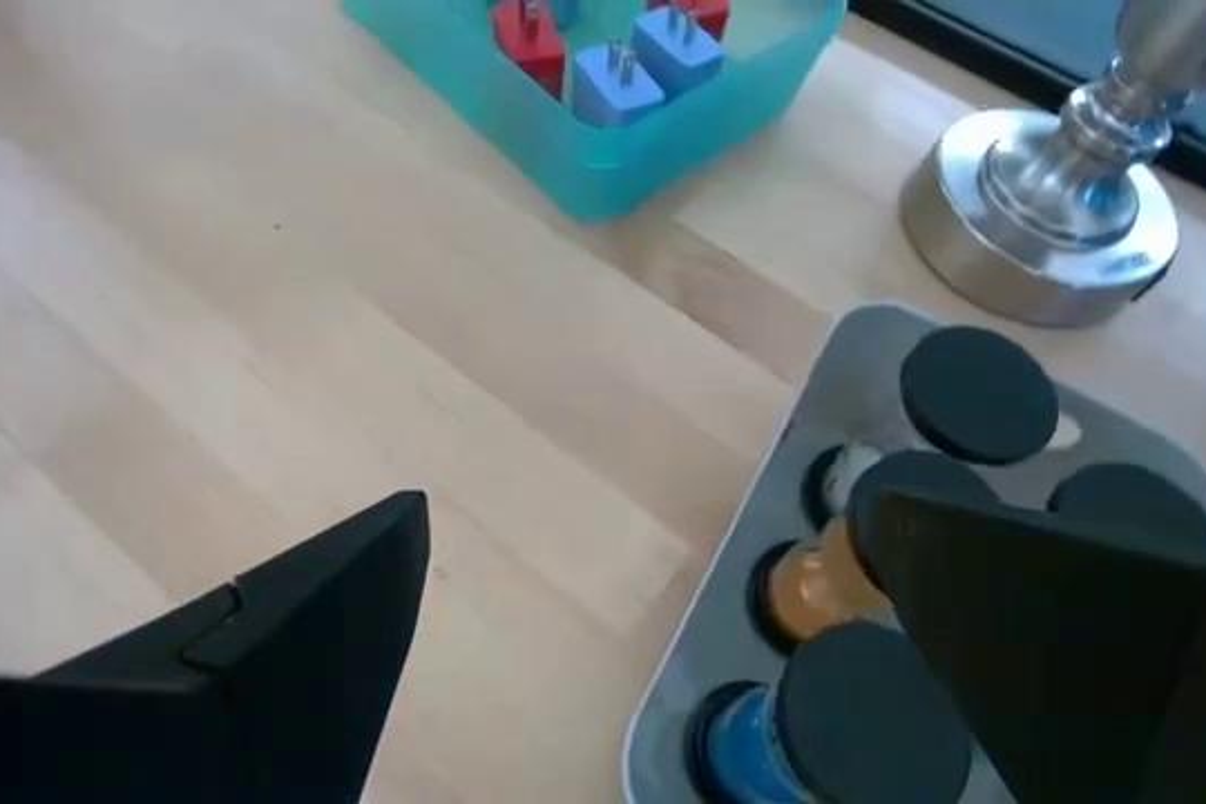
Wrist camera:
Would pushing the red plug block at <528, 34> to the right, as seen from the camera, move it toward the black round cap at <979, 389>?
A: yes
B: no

A

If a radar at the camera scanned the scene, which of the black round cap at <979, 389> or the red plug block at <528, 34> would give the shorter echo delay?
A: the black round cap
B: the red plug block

A

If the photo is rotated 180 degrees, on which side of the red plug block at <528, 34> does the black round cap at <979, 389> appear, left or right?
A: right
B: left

B

